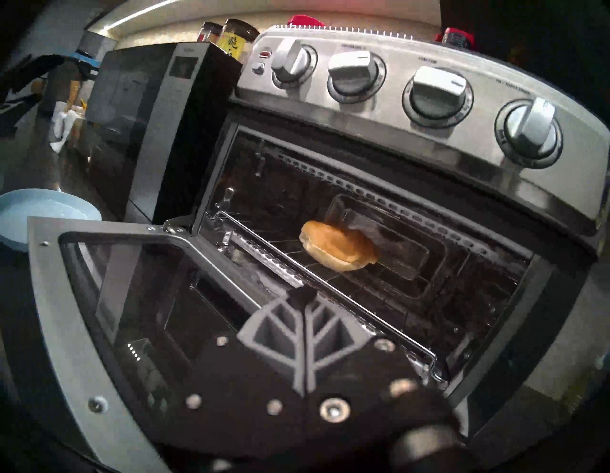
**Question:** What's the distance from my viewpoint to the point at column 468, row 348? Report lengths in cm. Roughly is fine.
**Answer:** 17 cm

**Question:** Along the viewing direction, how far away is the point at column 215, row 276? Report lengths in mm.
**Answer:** 250 mm

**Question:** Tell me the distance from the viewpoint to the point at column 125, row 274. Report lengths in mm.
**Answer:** 185 mm

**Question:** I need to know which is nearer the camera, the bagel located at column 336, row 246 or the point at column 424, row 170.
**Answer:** The point at column 424, row 170

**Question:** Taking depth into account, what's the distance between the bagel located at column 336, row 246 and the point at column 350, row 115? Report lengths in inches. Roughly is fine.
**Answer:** 5 in

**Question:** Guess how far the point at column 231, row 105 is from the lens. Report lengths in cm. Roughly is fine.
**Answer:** 27 cm

